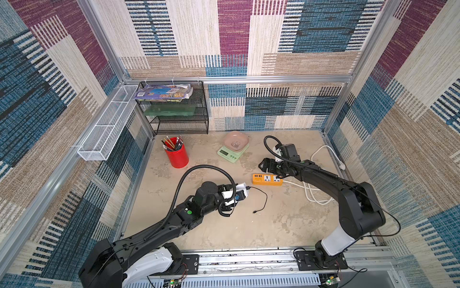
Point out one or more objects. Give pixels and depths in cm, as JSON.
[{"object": "pink panda bowl", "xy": [235, 141], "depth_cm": 112.4}, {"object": "pens in cup", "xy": [171, 143], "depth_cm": 99.7}, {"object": "black mesh shelf rack", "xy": [181, 106], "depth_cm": 107.3}, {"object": "red pen holder cup", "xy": [175, 148], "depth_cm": 100.2}, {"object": "colourful book", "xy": [168, 93], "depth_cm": 83.1}, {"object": "white power plug", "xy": [342, 166], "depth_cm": 107.2}]
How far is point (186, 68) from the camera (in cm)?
92.2
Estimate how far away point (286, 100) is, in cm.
110.2
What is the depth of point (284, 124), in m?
1.248
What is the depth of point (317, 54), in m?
0.884
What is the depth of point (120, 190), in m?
0.920
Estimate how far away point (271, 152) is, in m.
0.712
